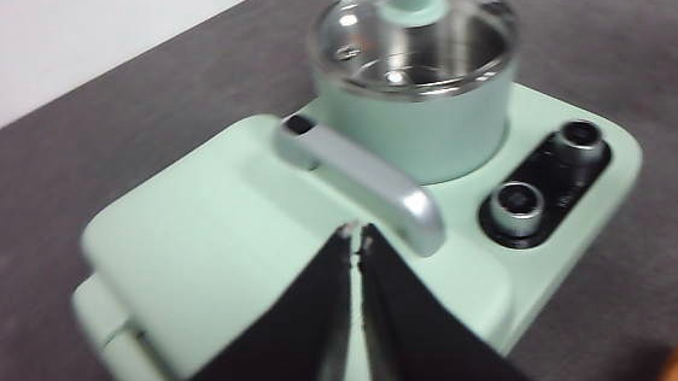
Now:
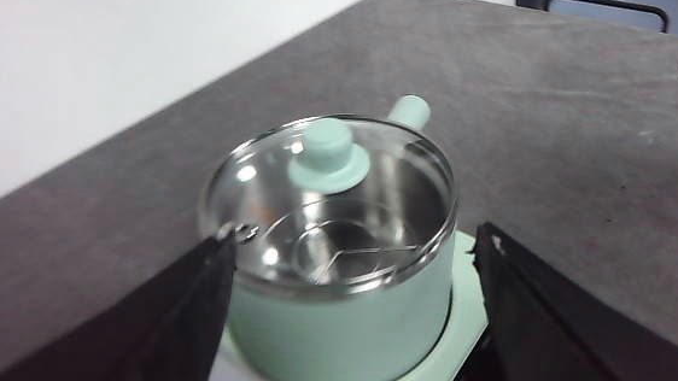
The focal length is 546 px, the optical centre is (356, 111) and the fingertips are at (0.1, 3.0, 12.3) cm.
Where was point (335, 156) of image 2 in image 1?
out of view
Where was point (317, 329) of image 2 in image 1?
[401, 125]
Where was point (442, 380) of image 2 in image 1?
[497, 178]
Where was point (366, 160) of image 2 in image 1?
[444, 6]
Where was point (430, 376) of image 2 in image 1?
[488, 175]
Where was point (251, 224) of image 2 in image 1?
[351, 48]
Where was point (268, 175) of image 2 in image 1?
[364, 22]
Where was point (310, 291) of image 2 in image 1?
[397, 92]
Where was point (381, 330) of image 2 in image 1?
[449, 132]
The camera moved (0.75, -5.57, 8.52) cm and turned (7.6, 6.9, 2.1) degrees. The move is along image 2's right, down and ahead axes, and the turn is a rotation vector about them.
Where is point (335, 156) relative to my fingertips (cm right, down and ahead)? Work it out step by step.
Same point in image 1: out of view, so can't triangulate
Depth ≈ 31.5 cm
Right of the camera = (x - centre x) · depth / focal length = (335 - 356) · 31.5 / 546 = -1.2 cm
Down from the camera = (y - centre y) · depth / focal length = (156 - 111) · 31.5 / 546 = 2.6 cm
Offset = (right, down, depth) - fingertips = (-1.2, 2.6, 31.5) - (0.1, 3.0, 12.3) = (-1.3, -0.4, 19.2) cm
If I closed now, would that point be between the fingertips? no
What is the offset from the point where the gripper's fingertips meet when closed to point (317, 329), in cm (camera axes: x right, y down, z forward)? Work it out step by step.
Same point in image 1: (401, 125)
Lens distortion: small
Without the rotation = (401, 125) rotated by (-7.6, -6.9, -2.1) degrees = (337, 198)
Disparity in y = 198 - 329 = -131 px
Pixels from centre = 198 - 111 = 87 px
Depth = (focal length · move down - pixels from centre · move ahead) / disparity = (546 · (-5.57) - 87 · 8.52) / (-131) = (-3041.22 - 741.24) / (-131) = -3782.46 / (-131) = 28.9 cm
Right of the camera = (x - centre x) · depth / focal length = (317 - 356) · 28.9 / 546 = -2.1 cm
Down from the camera = (y - centre y) · depth / focal length = (329 - 111) · 28.9 / 546 = 11.5 cm
Offset = (right, down, depth) - fingertips = (-2.1, 11.5, 28.9) - (0.1, 3.0, 12.3) = (-2.2, 8.5, 16.6) cm
If I closed now, would that point be between the fingertips? no
